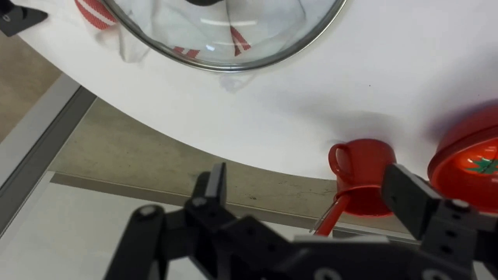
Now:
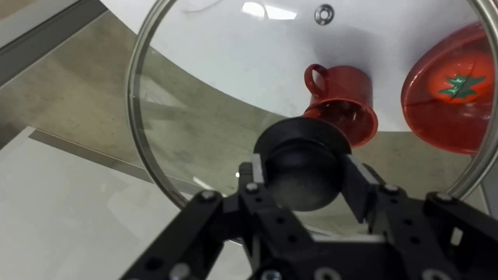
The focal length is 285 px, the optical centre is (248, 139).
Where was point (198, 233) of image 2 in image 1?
on the gripper
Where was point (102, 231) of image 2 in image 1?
hidden
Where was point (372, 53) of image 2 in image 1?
[390, 129]
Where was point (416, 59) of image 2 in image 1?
[435, 131]
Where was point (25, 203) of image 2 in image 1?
[60, 247]
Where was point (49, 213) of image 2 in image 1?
[84, 252]
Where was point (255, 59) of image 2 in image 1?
[275, 141]
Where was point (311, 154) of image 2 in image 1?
out of view
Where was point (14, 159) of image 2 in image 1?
[42, 206]
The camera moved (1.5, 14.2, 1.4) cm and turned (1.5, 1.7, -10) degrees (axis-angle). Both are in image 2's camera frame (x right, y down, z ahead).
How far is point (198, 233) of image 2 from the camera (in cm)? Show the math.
Match in image 1: it moves with the camera, so can't triangulate
Depth by eye: about 9.5 cm
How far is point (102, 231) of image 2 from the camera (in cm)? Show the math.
Match in image 1: hidden, so can't triangulate
Depth by eye: about 207.4 cm
